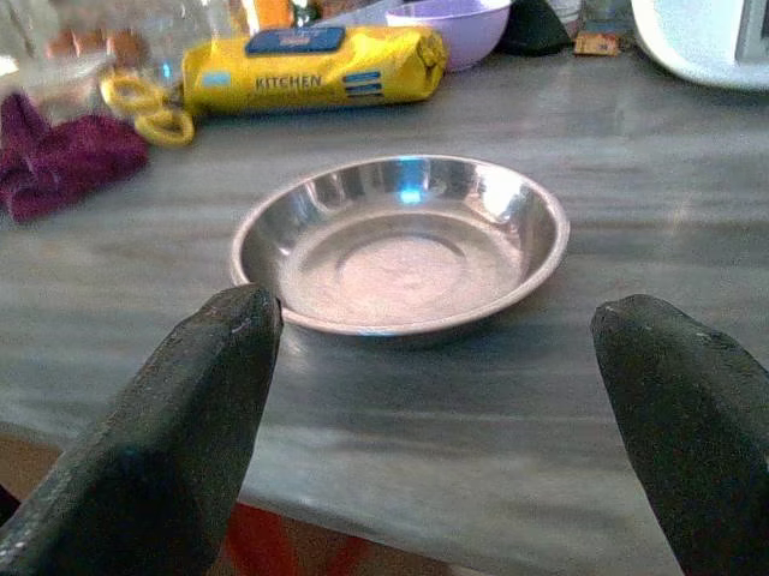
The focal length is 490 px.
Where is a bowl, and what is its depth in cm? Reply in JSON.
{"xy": [399, 245], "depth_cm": 26.7}
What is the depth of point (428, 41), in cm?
43.0
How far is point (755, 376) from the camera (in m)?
0.07
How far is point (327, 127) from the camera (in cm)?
44.2
